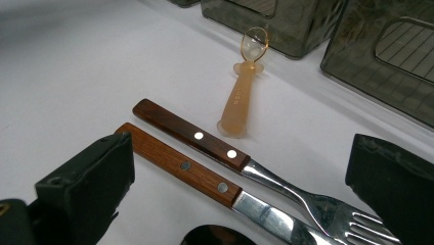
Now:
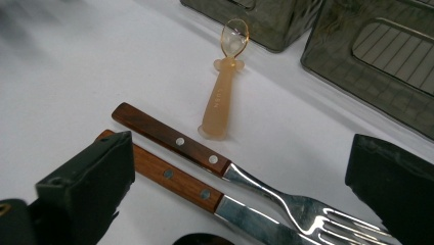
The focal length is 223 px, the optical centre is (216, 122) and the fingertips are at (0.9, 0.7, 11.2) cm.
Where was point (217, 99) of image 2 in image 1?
[237, 97]
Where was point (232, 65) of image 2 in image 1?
[252, 68]
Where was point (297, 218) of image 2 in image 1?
[320, 218]
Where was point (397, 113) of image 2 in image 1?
[426, 118]
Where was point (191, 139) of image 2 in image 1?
[210, 134]
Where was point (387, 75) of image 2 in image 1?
[416, 77]
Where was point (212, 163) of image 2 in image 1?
[230, 158]
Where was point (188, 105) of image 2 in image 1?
[207, 104]
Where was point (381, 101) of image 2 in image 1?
[407, 106]
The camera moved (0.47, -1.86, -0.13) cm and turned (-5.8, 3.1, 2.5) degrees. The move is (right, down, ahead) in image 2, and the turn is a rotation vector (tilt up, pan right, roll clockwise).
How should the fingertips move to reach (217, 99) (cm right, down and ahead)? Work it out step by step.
Same point in image 1: (237, 97)
Lens distortion: small
Corrected for the turn = (237, 97) rotated by (5.8, -3.1, -2.5) degrees = (224, 73)
Disparity in y = 73 − 99 = -26 px
Pixels from centre = 73 − 122 = -49 px
Depth = (focal length × move down − pixels from centre × move ahead) ÷ disparity = (223 × (-1.86) − (-49) × (-0.13)) ÷ (-26) = (-414.78 − 6.37) ÷ (-26) = -421.15 ÷ (-26) = 16.2 cm
Right of the camera = (x − centre x) × depth ÷ focal length = (217 − 216) × 16.2 ÷ 223 = 0.1 cm
Down from the camera = (y − centre y) × depth ÷ focal length = (99 − 122) × 16.2 ÷ 223 = -1.7 cm
From the fingertips = (right, down, depth) − fingertips = (0.1, -1.7, 16.2) − (0.9, 0.7, 11.2) = (-0.8, -2.4, 5.0) cm
Between the fingers? no
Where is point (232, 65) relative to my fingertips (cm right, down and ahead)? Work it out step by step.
Same point in image 1: (252, 68)
Lens distortion: small
Corrected for the turn = (252, 68) rotated by (5.8, -3.1, -2.5) degrees = (238, 43)
Disparity in y = 43 − 65 = -22 px
Pixels from centre = 43 − 122 = -79 px
Depth = (focal length × move down − pixels from centre × move ahead) ÷ disparity = (223 × (-1.86) − (-79) × (-0.13)) ÷ (-22) = (-414.78 − 10.27) ÷ (-22) = -425.05 ÷ (-22) = 19.3 cm
Right of the camera = (x − centre x) × depth ÷ focal length = (232 − 216) × 19.3 ÷ 223 = 1.4 cm
Down from the camera = (y − centre y) × depth ÷ focal length = (65 − 122) × 19.3 ÷ 223 = -4.9 cm
From the fingertips = (right, down, depth) − fingertips = (1.4, -4.9, 19.3) − (0.9, 0.7, 11.2) = (0.5, -5.6, 8.1) cm
Between the fingers? no
